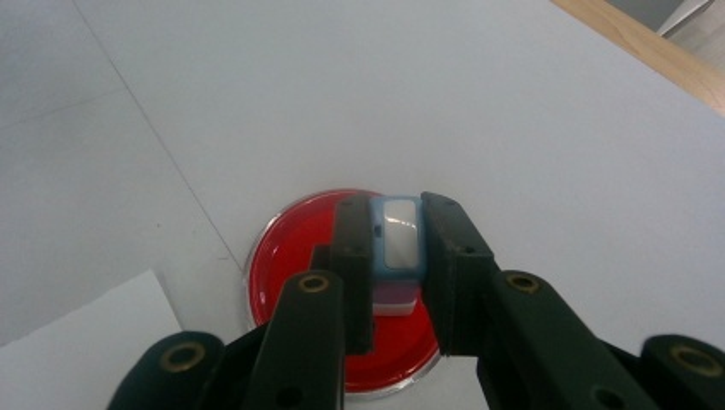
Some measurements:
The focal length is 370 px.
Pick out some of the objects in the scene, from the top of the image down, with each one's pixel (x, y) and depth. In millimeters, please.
1. red round plate: [406, 347], 127 mm
2. white paper sheet: [77, 361], 123 mm

